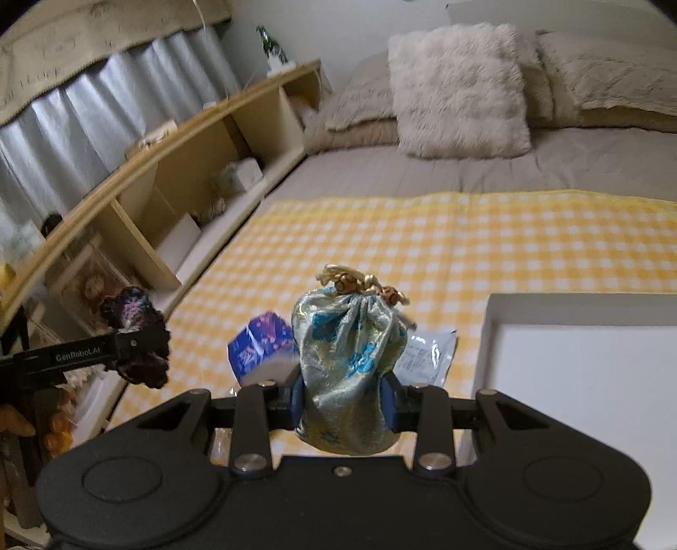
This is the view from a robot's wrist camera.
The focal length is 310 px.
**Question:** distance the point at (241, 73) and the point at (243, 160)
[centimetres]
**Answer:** Around 66.2 centimetres

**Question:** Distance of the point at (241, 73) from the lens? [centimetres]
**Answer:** Around 111.5 centimetres

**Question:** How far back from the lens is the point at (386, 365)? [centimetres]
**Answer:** Around 12.1 centimetres

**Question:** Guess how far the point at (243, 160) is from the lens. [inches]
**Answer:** Around 34.0 inches

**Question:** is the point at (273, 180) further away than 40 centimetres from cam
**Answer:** Yes

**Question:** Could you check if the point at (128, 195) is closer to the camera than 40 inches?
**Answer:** Yes

